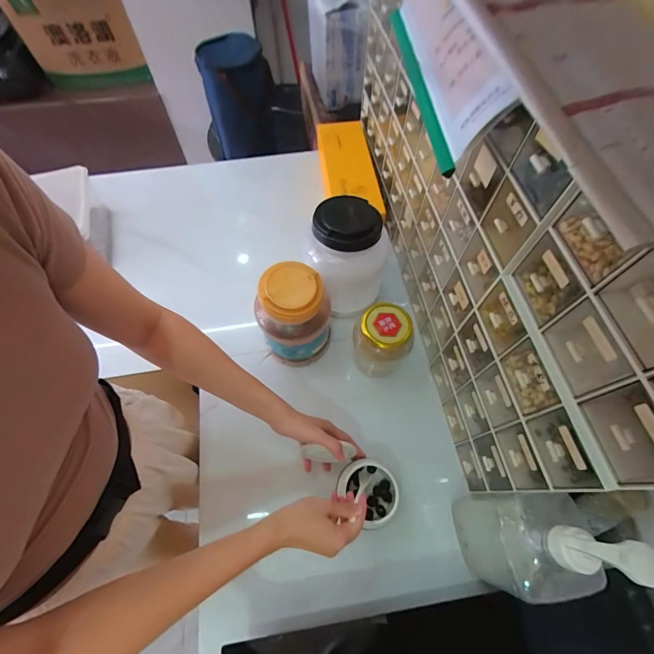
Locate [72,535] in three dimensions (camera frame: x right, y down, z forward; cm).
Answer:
(-25.8, 21.2, 33.6)

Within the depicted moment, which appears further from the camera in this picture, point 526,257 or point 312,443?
point 312,443

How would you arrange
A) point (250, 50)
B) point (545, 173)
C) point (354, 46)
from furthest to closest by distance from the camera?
point (354, 46), point (250, 50), point (545, 173)

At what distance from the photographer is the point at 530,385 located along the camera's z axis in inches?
15.08

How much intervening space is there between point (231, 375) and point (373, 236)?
0.32 meters

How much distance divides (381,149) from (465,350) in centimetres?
55.5

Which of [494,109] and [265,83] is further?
[265,83]

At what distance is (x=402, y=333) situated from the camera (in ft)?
1.80

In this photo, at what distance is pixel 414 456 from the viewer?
60.5cm

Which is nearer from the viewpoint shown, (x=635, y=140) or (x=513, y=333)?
(x=635, y=140)

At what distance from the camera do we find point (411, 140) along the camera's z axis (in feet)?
2.05

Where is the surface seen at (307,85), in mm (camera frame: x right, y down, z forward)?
(-71, -873, 1199)

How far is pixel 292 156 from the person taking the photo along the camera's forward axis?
1036 millimetres

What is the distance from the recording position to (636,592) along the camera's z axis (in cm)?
43.5

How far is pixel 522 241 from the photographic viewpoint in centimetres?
35.2

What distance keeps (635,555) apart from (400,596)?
344mm

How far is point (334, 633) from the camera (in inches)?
16.43

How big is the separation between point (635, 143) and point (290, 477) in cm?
59.9

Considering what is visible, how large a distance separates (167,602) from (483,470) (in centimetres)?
43.1

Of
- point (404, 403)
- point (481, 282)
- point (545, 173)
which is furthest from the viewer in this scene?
point (404, 403)

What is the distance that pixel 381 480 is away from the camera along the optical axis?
0.56 metres

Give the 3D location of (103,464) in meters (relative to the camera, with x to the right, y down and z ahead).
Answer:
(-0.250, 0.154, 0.371)

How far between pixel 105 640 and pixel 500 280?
52.7cm
